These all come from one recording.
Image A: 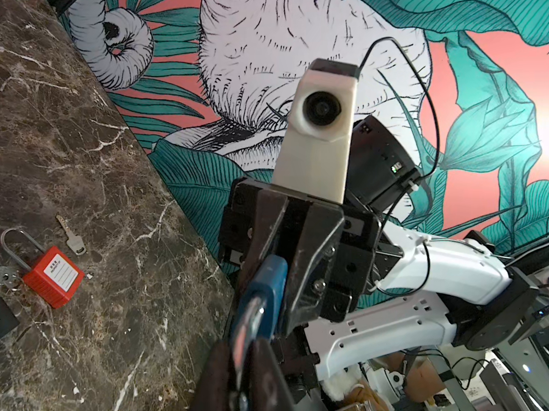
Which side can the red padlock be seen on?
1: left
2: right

1: left

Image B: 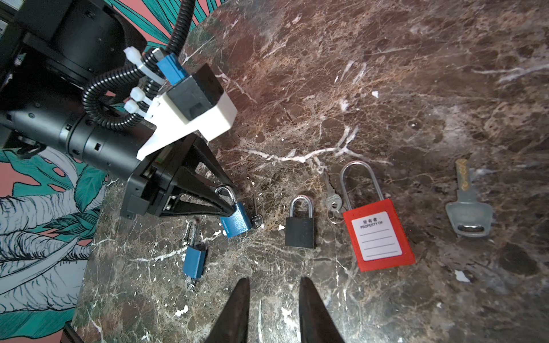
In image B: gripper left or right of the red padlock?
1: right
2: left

2: left

